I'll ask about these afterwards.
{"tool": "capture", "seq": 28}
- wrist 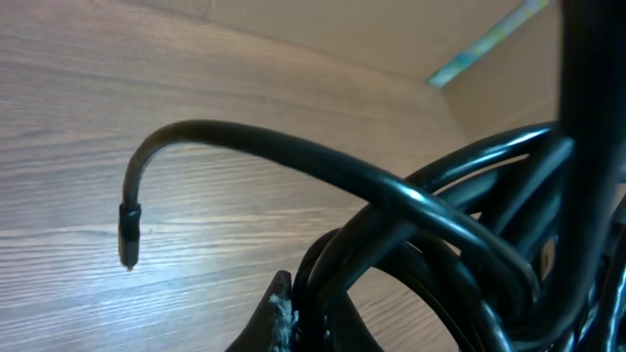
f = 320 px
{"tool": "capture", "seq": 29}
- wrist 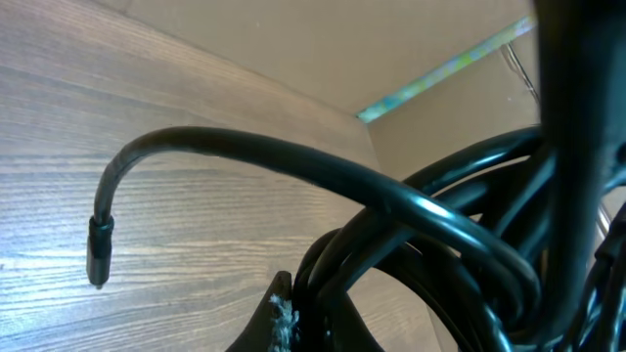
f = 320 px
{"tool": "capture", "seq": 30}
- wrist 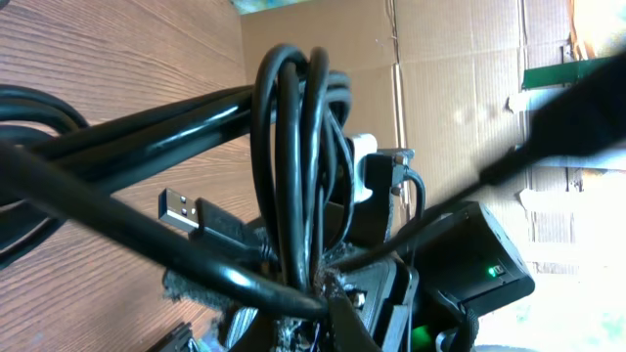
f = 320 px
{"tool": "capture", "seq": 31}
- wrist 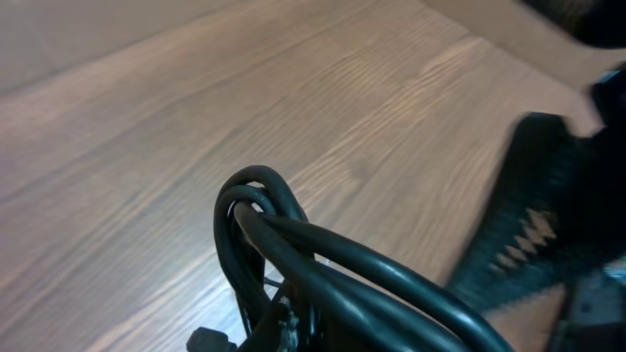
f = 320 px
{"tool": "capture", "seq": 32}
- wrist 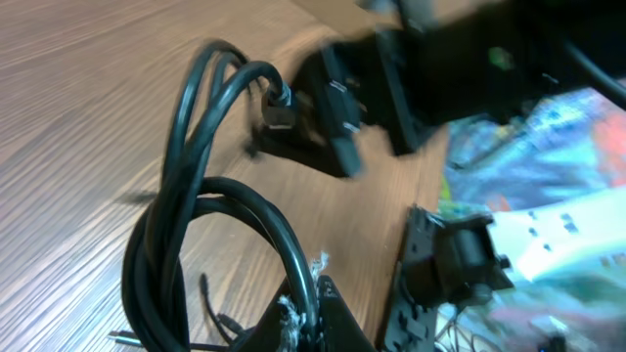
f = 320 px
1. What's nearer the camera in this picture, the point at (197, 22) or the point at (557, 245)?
The point at (557, 245).
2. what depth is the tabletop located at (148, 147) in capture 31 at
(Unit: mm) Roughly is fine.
433 millimeters.
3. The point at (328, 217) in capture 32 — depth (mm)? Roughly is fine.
478 millimeters.
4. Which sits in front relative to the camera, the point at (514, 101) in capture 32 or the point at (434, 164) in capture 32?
The point at (514, 101) in capture 32.
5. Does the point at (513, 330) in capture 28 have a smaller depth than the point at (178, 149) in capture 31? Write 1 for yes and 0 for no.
1
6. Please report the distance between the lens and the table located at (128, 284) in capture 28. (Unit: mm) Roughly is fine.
339 millimeters.
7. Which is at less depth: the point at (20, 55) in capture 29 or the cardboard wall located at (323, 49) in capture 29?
The point at (20, 55) in capture 29.
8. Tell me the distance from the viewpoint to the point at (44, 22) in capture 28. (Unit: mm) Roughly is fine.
415 millimeters.
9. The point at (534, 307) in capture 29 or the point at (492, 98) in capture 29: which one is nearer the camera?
The point at (534, 307) in capture 29.
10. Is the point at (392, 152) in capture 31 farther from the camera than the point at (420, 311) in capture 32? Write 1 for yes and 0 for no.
1
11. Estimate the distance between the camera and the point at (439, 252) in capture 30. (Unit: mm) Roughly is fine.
218 millimeters.
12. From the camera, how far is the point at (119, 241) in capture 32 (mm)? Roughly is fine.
345 millimeters.
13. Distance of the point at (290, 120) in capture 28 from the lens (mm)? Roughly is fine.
581 millimeters.
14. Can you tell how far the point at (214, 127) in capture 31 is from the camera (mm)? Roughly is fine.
470 millimeters.
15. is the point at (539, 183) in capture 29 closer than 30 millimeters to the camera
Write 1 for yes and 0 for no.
0
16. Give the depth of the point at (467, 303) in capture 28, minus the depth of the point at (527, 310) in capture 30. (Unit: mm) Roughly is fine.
-748 millimeters.
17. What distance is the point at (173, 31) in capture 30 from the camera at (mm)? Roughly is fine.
631 millimeters.
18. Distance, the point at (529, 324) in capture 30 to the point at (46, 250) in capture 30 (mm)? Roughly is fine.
1040 millimeters.
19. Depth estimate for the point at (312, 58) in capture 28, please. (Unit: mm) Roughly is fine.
705 millimeters.
